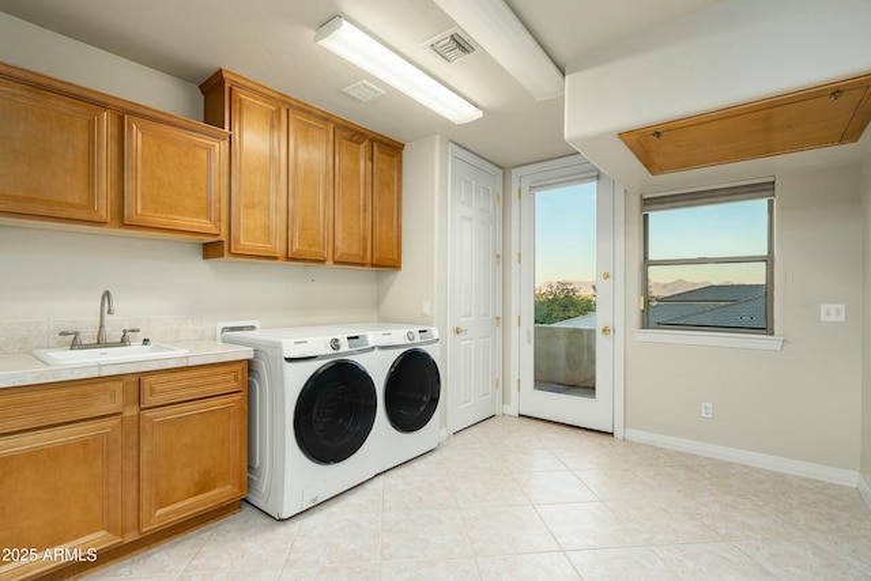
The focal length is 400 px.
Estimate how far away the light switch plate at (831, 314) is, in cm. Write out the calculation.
Opposite edges: (819, 313), (845, 313)
True span ≈ 16.8 cm
Span in pixels = 845 − 819 = 26 px
Distance from the camera = focal length × true span / span in pixels = 400 × 16.8 / 26 = 258.5 cm
